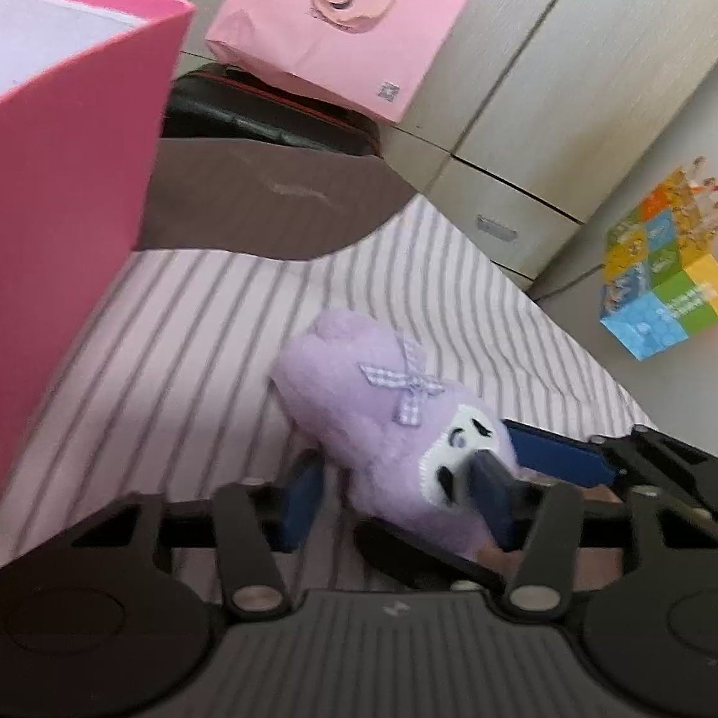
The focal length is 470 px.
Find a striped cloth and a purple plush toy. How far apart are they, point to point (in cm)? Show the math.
Striped cloth: at (166, 341), depth ~ 16.7 cm
Purple plush toy: at (382, 417), depth ~ 15.0 cm
Offset in the image plane ~ 8.7 cm
Depth offset = 16.7 - 15.0 = 1.7 cm
Straight-line distance = sqrt(offset in the image plane**2 + depth offset**2) = sqrt(8.7**2 + 1.7**2) = 8.9 cm
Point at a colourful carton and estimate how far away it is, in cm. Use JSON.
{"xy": [667, 271], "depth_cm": 54.8}
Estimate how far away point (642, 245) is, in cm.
63.7
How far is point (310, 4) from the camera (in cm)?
52.5
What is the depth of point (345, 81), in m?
0.583
